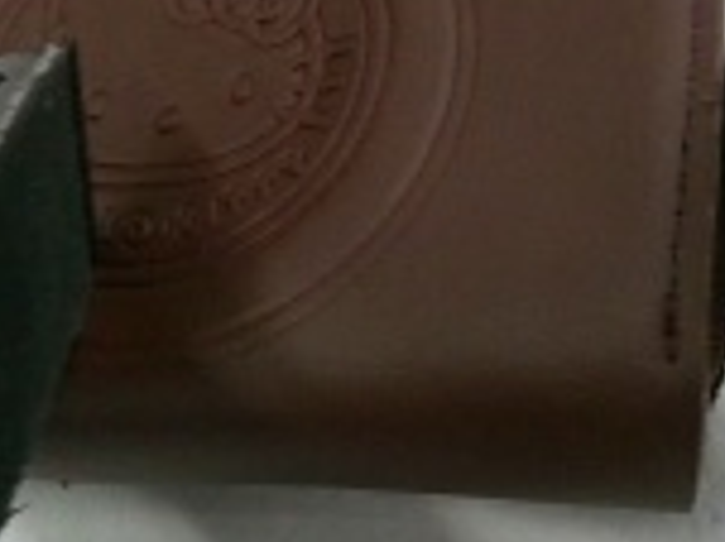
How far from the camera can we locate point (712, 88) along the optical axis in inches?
3.15

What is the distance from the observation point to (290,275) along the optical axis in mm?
84

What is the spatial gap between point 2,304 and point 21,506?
0.175ft

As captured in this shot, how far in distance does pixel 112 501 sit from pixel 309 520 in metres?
0.023

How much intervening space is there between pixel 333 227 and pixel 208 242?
0.037ft

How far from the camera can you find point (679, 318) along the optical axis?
0.076 metres

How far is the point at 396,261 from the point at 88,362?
30mm

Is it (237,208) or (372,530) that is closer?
(237,208)

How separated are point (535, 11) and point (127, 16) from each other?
3.8 centimetres

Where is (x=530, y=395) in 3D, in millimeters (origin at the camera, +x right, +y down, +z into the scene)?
(12, 9, 79)

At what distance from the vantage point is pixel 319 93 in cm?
8.7

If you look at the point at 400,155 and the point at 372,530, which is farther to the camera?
the point at 372,530

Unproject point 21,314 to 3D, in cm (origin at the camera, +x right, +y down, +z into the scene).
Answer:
(-2.5, 0.3, 7.6)

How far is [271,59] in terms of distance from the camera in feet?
0.293

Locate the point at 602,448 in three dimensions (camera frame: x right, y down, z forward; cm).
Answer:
(1.8, 1.3, 8.0)

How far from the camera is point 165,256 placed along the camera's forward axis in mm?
89

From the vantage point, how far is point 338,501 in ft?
0.378

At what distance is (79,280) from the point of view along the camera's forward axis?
8.6cm

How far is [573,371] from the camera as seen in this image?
0.078m

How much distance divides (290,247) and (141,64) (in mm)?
24
